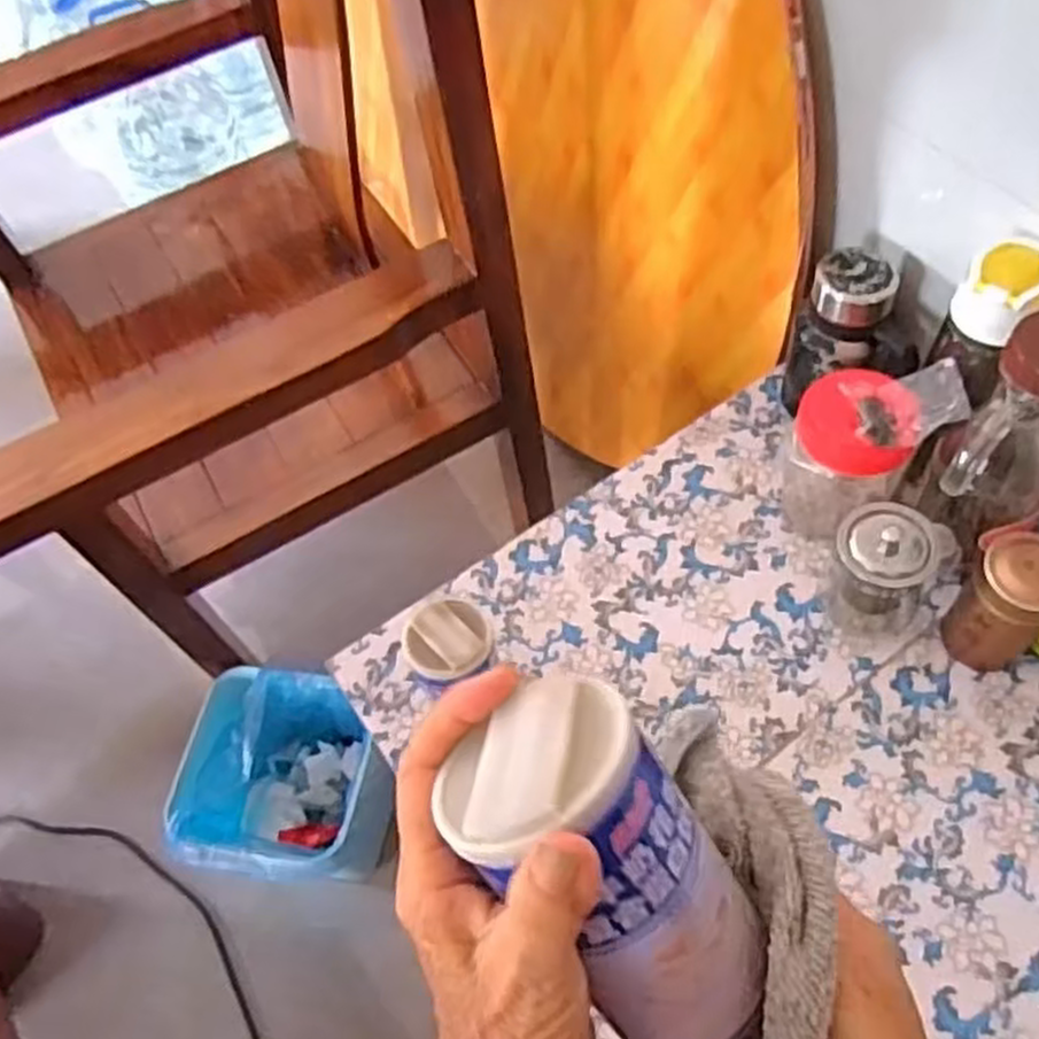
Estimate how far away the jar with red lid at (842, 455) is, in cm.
77.7
